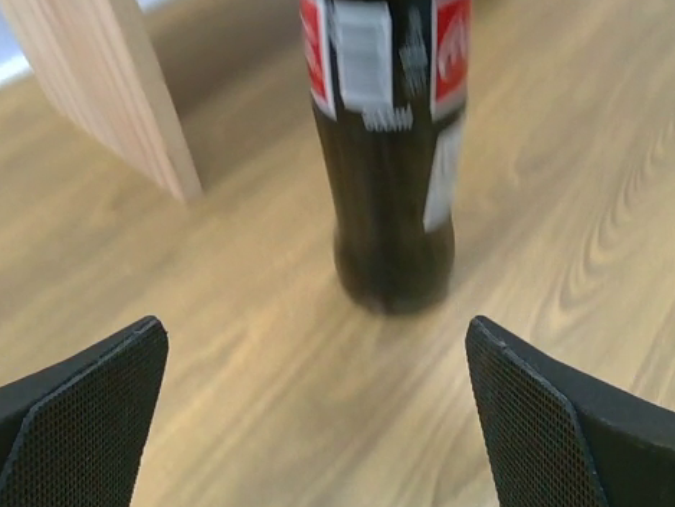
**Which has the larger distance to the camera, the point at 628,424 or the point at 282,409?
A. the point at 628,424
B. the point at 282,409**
B

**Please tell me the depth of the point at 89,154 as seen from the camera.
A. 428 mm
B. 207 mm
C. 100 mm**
A

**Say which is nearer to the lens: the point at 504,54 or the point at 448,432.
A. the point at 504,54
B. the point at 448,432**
B

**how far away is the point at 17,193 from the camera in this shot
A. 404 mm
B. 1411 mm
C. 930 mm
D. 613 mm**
A

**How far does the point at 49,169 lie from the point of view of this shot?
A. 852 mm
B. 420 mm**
B

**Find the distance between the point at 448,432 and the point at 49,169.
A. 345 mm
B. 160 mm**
A

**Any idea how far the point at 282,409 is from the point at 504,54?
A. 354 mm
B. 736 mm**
A

